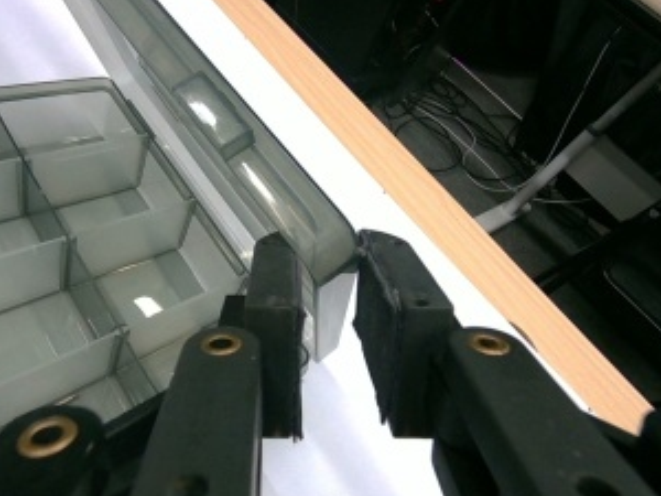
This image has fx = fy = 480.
| camera-to-surface at (428,164) distance (inches) | 66.4 |
| the box seen at (9,232) / the surface at (428,164) distance (inches) | 61.8 |
| the surface at (441,263) / the surface at (135,248) distance (inches) | 8.4 |
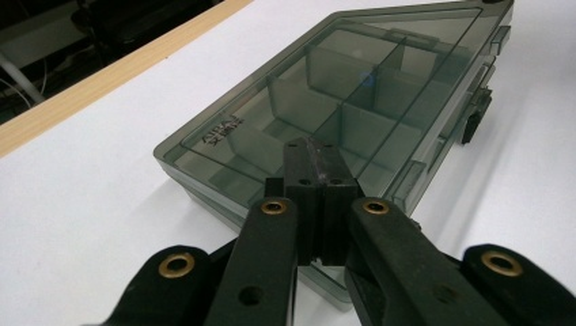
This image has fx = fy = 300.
| camera-to-surface at (271,270) distance (inches) | 2.2 |
| the surface at (271,270) / the surface at (181,110) distance (inches) | 9.6 |
| the surface at (448,207) / the surface at (88,265) distance (inches) | 8.8 |
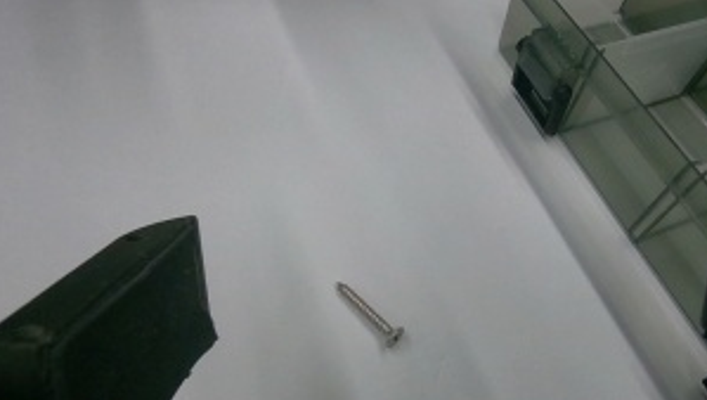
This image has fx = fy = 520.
| camera-to-small silver screw seen at (370,313) distance (inches) | 5.9 |
| the surface at (589,79) / the surface at (112,185) distance (inches) | 6.1 |
| the small silver screw seen at (370,313) / the surface at (689,39) distance (inches) | 5.6 |
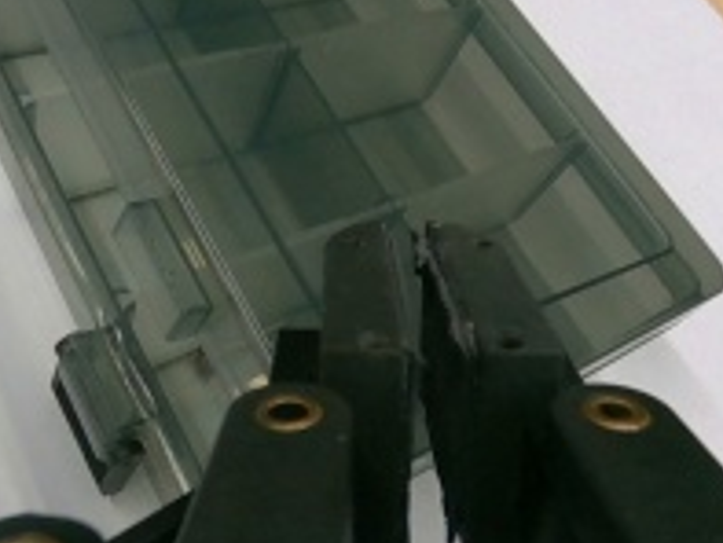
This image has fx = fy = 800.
| camera-to-latch seen at (97,409) distance (inches) | 5.7 |
| the latch seen at (97,409) / the lid seen at (266,42) distance (inches) | 4.0 |
| the surface at (185,383) / the surface at (42,482) distance (inches) | 1.9 |
